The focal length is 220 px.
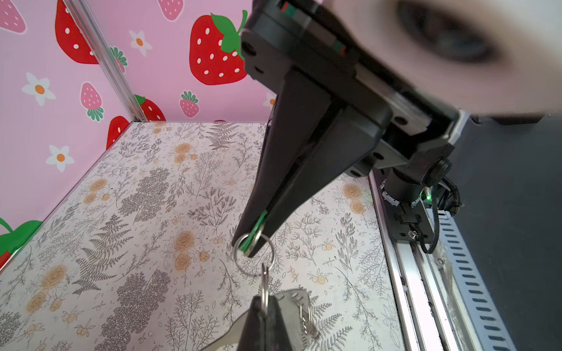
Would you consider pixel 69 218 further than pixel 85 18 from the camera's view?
No

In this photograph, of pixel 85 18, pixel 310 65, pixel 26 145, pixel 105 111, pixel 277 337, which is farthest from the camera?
pixel 105 111

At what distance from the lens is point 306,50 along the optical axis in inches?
3.55

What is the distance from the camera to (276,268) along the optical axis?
0.37m

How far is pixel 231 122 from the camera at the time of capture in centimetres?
67.1

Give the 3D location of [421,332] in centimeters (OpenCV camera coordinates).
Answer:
(19.5, 20.5, 31.2)

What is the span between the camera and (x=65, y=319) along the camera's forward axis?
0.32 m

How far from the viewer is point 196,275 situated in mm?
366

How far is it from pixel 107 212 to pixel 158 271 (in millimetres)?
211

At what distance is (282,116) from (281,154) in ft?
0.05

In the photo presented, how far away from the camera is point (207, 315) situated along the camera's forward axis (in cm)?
32.6

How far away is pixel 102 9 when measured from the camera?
54.8 centimetres

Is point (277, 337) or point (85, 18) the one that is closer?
point (277, 337)

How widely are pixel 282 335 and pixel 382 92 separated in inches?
3.84

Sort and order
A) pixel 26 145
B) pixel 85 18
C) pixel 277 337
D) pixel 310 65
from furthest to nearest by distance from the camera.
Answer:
1. pixel 85 18
2. pixel 26 145
3. pixel 310 65
4. pixel 277 337

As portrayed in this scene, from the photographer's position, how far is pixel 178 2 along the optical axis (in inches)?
20.77

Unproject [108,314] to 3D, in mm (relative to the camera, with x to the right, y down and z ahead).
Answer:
(-280, 210, 326)

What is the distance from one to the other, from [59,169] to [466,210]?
35.84 inches

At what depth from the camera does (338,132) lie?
0.09 meters

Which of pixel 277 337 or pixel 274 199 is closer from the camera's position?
pixel 277 337

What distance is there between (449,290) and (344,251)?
15.5 cm

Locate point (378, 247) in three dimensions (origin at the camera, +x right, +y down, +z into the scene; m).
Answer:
(0.170, 0.121, 0.396)

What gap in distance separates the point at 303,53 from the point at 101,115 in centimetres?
77.4
